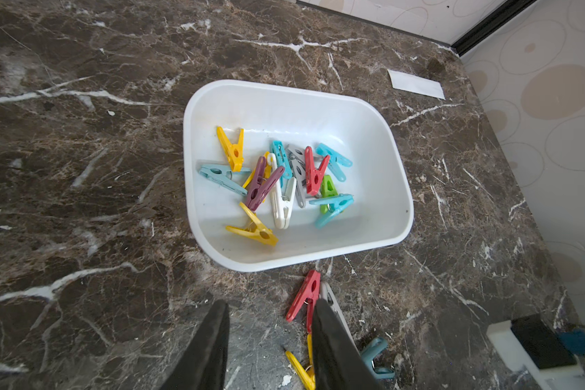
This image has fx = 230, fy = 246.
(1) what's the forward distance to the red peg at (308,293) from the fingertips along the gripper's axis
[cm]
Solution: 10.6
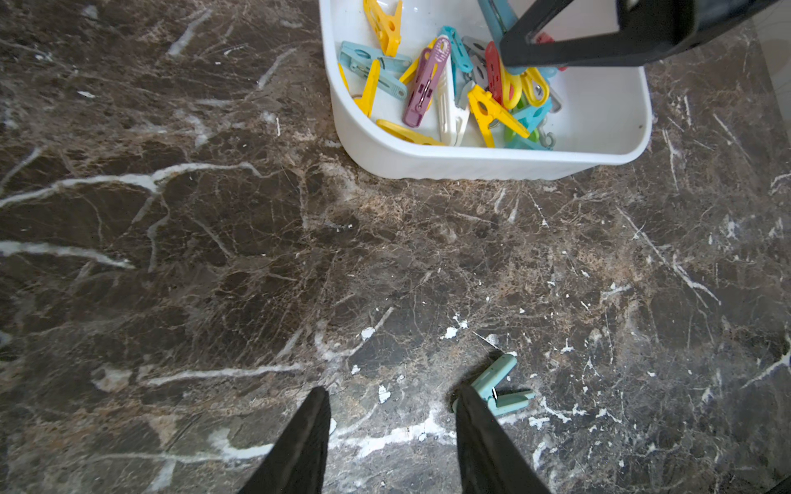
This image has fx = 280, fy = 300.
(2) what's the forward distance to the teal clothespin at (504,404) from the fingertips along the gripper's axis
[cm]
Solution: 6.7
